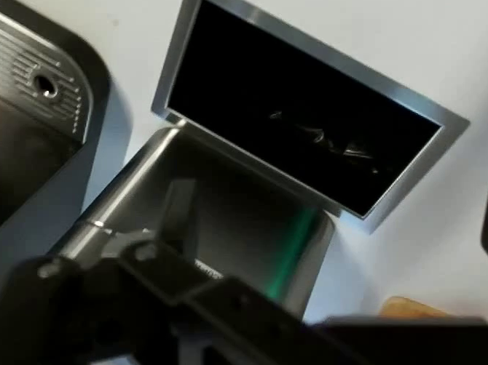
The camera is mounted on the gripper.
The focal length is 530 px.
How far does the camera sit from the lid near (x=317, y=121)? 21.3 inches
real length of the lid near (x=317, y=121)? 11.3 inches
